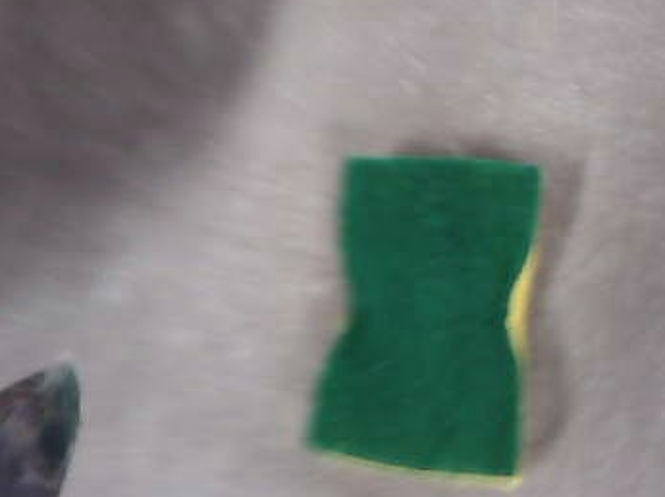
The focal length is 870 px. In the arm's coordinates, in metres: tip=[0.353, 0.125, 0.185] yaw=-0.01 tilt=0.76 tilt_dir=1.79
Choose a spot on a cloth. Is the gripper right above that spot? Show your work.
Cloth: at (426, 316)
Going straight down, the gripper lands at: (472, 466)
Gap right in the image: about -0.012 m
Gap up in the image: about 0.045 m
Image right, in the arm's axes = (cos(yaw), sin(yaw)) = (cos(-0.01), sin(-0.01)) = (1.000, -0.010)
Image up, in the arm's axes = (-sin(yaw), cos(yaw)) = (0.010, 1.000)
Move = gap right * image right + gap up * image up = -0.012 * (1.000, -0.010) + 0.045 * (0.010, 1.000) = (-0.012, 0.045) m
New position = tip + move = (0.353, 0.125) + (-0.012, 0.045) = (0.341, 0.170) m
Length of the move = sqrt((-0.012)^2 + 0.045^2) = 0.047 m
Lined up (within 0.02 m)? 0.047 >= 0.02, so no
